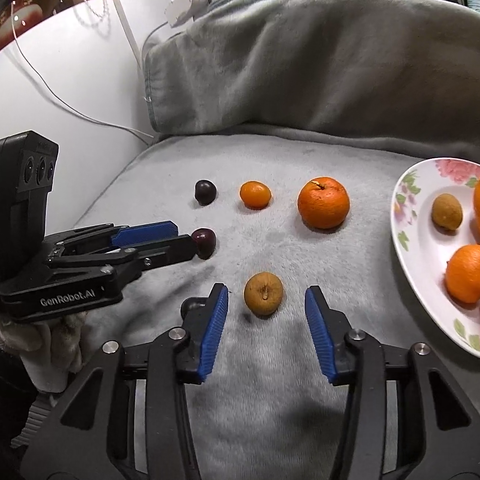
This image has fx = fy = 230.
From the lens, the floral plate is about 5 in away.
The true width of the brown longan is 1 in.
